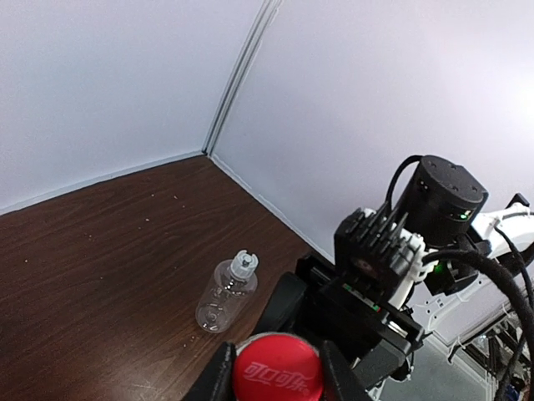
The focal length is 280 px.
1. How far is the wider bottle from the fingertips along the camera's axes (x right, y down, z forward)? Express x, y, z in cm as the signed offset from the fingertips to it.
(-6.1, 5.4, 29.3)
